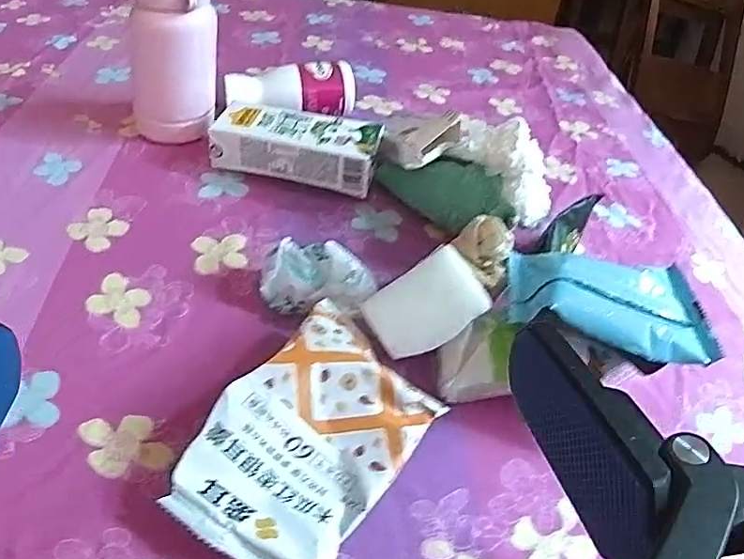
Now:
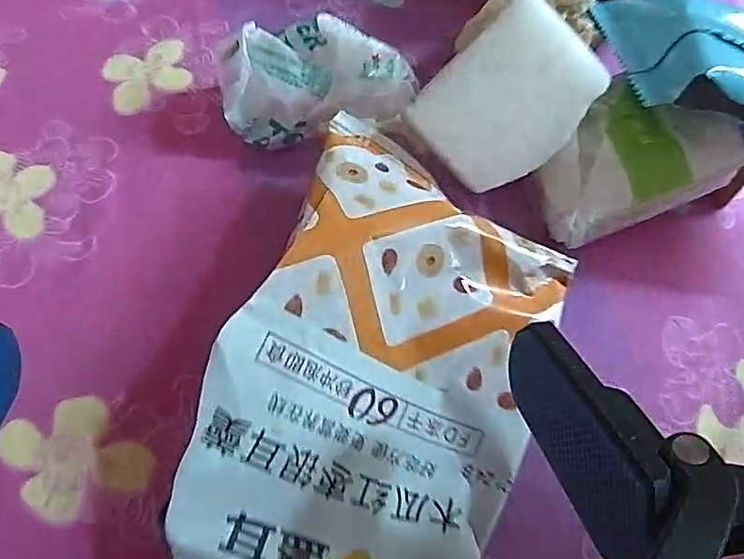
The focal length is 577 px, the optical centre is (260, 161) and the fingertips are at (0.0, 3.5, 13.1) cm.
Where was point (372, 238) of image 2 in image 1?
[318, 362]
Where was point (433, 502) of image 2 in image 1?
[318, 508]
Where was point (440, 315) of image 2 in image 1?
[348, 411]
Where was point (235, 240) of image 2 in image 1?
[247, 356]
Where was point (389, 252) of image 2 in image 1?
[326, 371]
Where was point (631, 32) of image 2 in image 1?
[524, 277]
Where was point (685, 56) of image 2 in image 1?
[546, 295]
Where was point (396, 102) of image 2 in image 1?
[359, 300]
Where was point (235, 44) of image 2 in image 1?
[275, 249]
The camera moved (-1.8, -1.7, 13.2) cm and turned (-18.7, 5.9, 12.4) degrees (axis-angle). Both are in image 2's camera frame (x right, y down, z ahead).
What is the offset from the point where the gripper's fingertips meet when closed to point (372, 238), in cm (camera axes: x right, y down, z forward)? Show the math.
Match in image 1: (318, 362)
Lens distortion: small
Without the rotation = (318, 362) rotated by (18.7, -5.9, -12.4) degrees = (276, 157)
Disparity in x = 276 − 372 = -96 px
Pixels from centre = 276 − 260 = 16 px
Depth = (focal length × move right − pixels from centre × move ahead) ÷ disparity = (577 × (-1.8) − 16 × 13.2) ÷ (-96) = (-1038.6 − 211.2) ÷ (-96) = -1249.8 ÷ (-96) = 13.0 cm
Right of the camera = (x − centre x) × depth ÷ focal length = (372 − 260) × 13.0 ÷ 577 = 2.5 cm
Down from the camera = (y − centre y) × depth ÷ focal length = (238 − 161) × 13.0 ÷ 577 = 1.7 cm
Offset = (right, down, depth) − fingertips = (2.5, 1.7, 13.0) − (0.0, 3.5, 13.1) = (2.5, -1.8, -0.1) cm
If I closed now, would that point be between the fingertips? maybe
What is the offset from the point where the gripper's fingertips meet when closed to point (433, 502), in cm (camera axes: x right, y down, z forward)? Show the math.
Match in image 1: (318, 508)
Lens distortion: large, but it mostly cancels out here
Without the rotation = (318, 508) rotated by (18.7, -5.9, -12.4) degrees = (300, 275)
Disparity in y = 275 − 502 = -227 px
Pixels from centre = 275 − 161 = 114 px
Depth = (focal length × move down − pixels from centre × move ahead) ÷ disparity = (577 × (-1.7) − 114 × 13.2) ÷ (-227) = (-980.9 − 1504.8) ÷ (-227) = -2485.7 ÷ (-227) = 11.0 cm
Right of the camera ≈ 3.9 cm
Down from the camera ≈ 7.8 cm
Offset = (right, down, depth) − fingertips = (3.9, 7.8, 11.0) − (0.0, 3.5, 13.1) = (3.9, 4.3, -2.1) cm
If I closed now, would that point be between the fingertips? no
